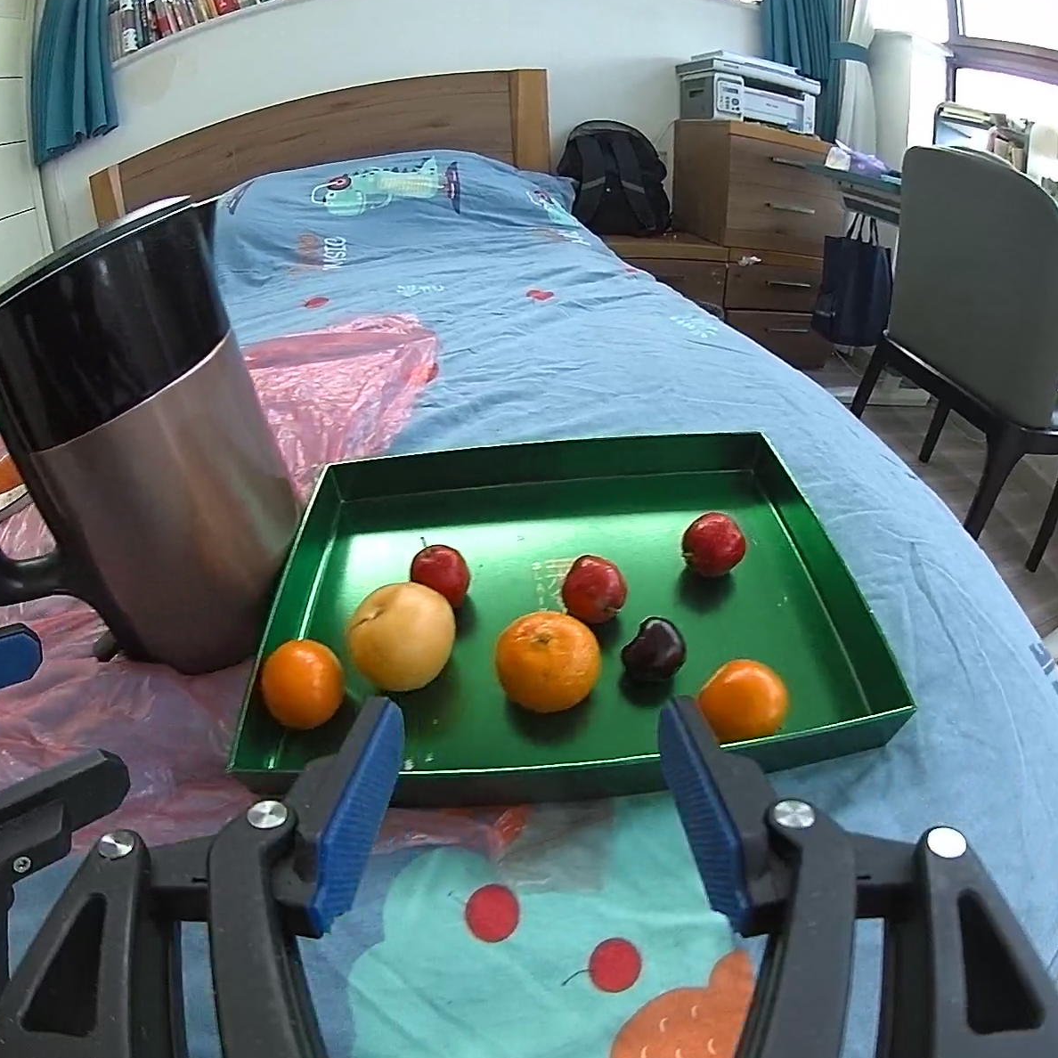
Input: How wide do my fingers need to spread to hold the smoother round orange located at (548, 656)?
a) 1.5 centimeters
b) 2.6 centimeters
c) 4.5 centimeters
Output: c) 4.5 centimeters
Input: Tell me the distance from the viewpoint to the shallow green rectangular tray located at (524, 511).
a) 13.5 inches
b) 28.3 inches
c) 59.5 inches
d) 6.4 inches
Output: a) 13.5 inches
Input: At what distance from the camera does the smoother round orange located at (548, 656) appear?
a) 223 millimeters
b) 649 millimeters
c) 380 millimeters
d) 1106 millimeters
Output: a) 223 millimeters
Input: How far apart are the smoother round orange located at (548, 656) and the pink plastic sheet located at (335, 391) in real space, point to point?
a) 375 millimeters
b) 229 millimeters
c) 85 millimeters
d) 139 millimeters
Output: a) 375 millimeters
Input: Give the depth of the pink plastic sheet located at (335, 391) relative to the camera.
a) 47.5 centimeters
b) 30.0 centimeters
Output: a) 47.5 centimeters
